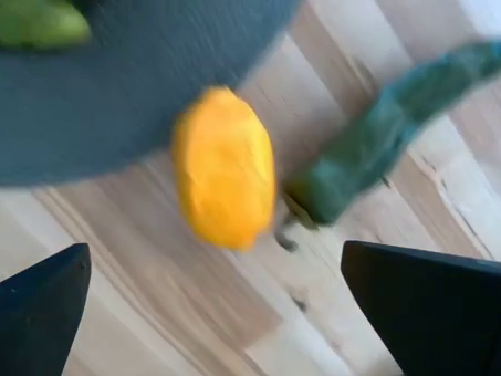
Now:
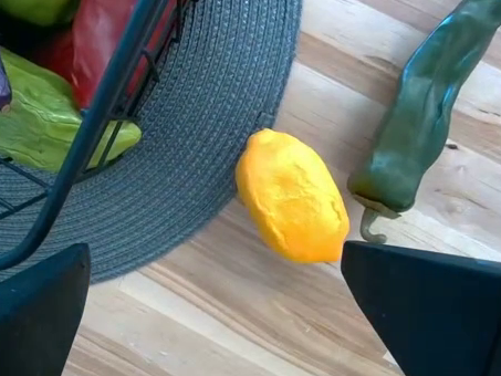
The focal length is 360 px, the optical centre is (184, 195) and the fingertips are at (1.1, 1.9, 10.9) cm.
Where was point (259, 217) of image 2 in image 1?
[184, 181]
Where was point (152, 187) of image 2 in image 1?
[78, 102]
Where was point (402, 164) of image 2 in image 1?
[341, 181]
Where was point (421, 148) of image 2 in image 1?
[364, 173]
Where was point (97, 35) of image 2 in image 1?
out of view
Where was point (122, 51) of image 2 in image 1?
out of view
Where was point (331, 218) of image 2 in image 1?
[255, 209]
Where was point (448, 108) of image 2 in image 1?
[404, 145]
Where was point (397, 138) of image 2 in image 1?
[348, 155]
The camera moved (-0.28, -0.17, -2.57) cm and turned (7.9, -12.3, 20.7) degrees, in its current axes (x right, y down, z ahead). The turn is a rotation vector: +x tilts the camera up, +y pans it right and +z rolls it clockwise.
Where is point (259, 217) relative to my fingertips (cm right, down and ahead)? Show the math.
In image 1: (184, 181)
Lens distortion: small
Corrected for the turn = (184, 181) rotated by (-7.9, 12.3, -20.7) degrees = (265, 217)
Parallax in x = 265 - 259 = 6 px, too small to triangulate
Estimated depth: about 18.1 cm
Right of the camera = (x - centre x) * depth / focal length = (259 - 184) * 18.1 / 360 = 3.8 cm
Down from the camera = (y - centre y) * depth / focal length = (217 - 195) * 18.1 / 360 = 1.1 cm
From the fingertips = (right, down, depth) - fingertips = (3.8, 1.1, 18.1) - (1.1, 1.9, 10.9) = (2.7, -0.8, 7.2) cm
Between the fingers? no
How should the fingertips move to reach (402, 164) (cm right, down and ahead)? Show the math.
In image 1: (341, 181)
Lens distortion: small
Corrected for the turn = (341, 181) rotated by (-7.9, 12.3, -20.7) degrees = (432, 155)
Parallax in x = 432 - 402 = 30 px
Pixels from centre = 432 - 184 = 248 px
Depth = (focal length * move right - pixels from centre * move ahead) / parallax = (360 * (-0.28) - 248 * (-2.57)) / 30 = (-100.8 - (-637.36)) / 30 = 536.56 / 30 = 17.9 cm
Right of the camera = (x - centre x) * depth / focal length = (402 - 184) * 17.9 / 360 = 10.8 cm
Down from the camera = (y - centre y) * depth / focal length = (164 - 195) * 17.9 / 360 = -1.5 cm
From the fingertips = (right, down, depth) - fingertips = (10.8, -1.5, 17.9) - (1.1, 1.9, 10.9) = (9.7, -3.4, 7.0) cm
Between the fingers? no
